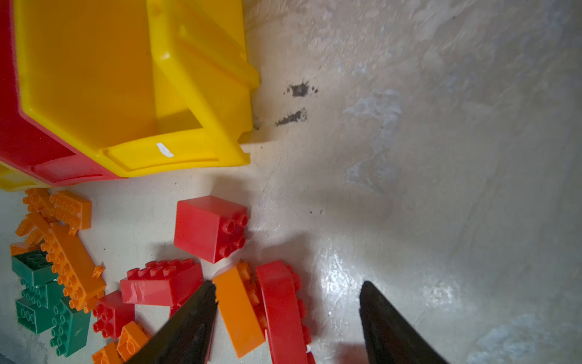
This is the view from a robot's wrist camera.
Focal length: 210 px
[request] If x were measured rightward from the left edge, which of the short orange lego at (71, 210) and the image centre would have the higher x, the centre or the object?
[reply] The centre
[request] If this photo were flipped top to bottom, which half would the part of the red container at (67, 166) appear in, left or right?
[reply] Left
